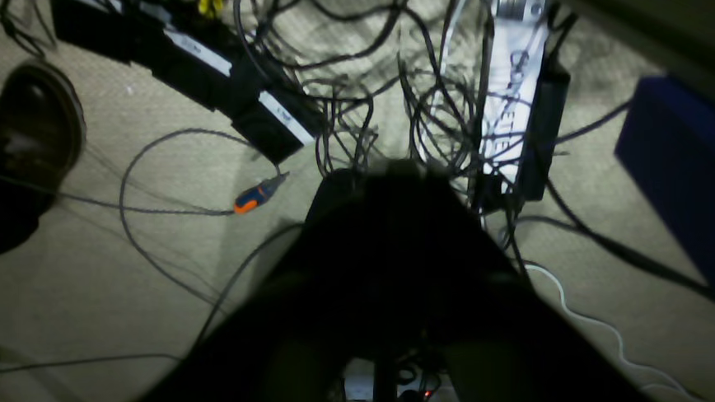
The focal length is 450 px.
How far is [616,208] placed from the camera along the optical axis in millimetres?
611

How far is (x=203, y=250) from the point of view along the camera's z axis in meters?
0.73

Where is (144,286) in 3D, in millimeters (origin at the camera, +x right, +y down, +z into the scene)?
(-345, 141, 770)

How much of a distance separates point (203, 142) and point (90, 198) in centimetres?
21.0

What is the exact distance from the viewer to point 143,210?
703 millimetres

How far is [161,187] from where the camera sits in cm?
67.7

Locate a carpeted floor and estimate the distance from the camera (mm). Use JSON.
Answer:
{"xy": [77, 280], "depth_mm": 786}

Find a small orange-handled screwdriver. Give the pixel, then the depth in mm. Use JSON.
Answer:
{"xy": [259, 192], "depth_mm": 647}

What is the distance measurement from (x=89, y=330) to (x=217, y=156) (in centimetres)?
46.5

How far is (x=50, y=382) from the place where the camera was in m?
0.96

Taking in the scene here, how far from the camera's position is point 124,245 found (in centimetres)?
73.1

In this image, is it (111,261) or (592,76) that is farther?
(111,261)

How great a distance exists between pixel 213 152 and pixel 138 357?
47.7cm

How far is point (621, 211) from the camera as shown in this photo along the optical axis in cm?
61.1

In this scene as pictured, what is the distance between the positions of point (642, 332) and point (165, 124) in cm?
82.3

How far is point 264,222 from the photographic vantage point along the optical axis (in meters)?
0.68

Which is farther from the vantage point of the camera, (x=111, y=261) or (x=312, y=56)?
(x=111, y=261)

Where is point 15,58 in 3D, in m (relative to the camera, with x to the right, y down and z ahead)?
(-0.419, -0.176, 0.605)

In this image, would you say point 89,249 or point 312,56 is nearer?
point 312,56
